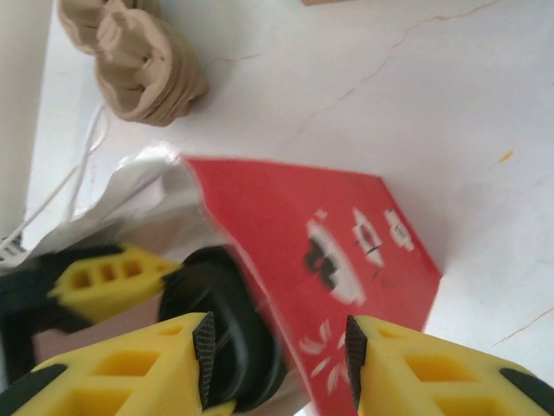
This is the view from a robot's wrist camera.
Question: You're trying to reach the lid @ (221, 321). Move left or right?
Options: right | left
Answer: left

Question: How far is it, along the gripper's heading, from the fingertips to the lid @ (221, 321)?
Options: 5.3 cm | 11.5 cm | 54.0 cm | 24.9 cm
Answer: 5.3 cm

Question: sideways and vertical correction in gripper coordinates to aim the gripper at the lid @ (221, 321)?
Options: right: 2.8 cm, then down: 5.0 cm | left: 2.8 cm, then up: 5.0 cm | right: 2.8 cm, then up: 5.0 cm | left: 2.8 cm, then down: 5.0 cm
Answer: left: 2.8 cm, then down: 5.0 cm

